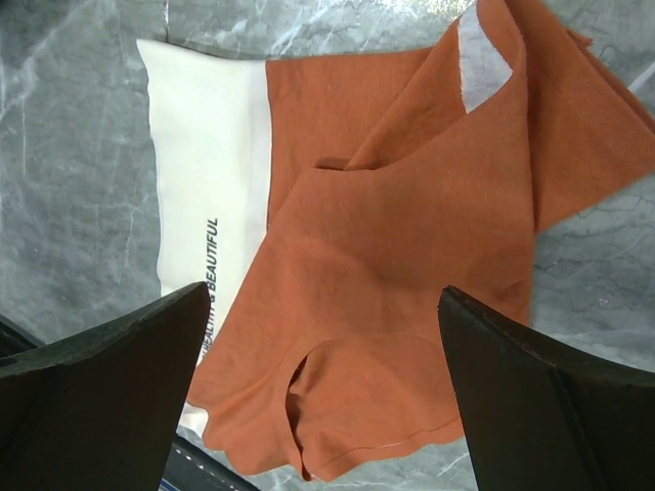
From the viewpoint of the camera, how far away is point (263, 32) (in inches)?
6.49

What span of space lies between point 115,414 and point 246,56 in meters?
0.146

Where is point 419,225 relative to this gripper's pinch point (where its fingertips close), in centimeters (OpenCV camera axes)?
(3.7, -2.5, 0.6)

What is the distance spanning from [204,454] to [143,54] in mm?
300

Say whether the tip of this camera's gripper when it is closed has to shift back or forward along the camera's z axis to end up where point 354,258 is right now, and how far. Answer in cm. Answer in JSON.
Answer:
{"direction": "forward", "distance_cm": 2.9}

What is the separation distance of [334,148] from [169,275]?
14.7 cm

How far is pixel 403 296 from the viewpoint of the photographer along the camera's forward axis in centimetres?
17.7

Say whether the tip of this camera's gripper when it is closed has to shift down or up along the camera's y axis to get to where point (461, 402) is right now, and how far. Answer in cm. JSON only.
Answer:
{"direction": "down", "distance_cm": 3.0}

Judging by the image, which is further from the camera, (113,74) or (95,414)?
(113,74)

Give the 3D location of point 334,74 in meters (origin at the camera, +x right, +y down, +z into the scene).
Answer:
(-0.001, -0.066, 0.157)

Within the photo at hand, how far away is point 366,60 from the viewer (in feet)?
0.488

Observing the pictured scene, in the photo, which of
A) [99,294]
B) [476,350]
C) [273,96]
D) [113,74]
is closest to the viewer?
[476,350]

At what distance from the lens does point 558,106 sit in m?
0.116

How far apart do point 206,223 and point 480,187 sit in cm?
14.7

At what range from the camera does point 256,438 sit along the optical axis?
255mm

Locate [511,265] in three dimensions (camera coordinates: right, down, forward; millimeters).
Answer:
(66, 8, 150)

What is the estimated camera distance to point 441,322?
14.6 centimetres

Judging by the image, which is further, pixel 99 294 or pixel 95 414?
pixel 99 294

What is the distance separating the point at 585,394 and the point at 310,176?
0.420 feet

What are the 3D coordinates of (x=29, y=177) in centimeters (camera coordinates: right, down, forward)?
(-22.0, -4.7, 28.5)

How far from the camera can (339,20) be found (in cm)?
15.0

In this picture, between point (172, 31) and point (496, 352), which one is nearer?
point (496, 352)

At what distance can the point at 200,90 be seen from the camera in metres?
0.189

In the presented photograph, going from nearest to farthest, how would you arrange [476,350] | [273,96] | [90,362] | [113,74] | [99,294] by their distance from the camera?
[90,362] → [476,350] → [273,96] → [113,74] → [99,294]

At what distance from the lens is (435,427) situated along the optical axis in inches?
7.86

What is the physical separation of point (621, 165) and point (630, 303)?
55mm

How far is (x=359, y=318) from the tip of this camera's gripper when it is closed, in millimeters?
48
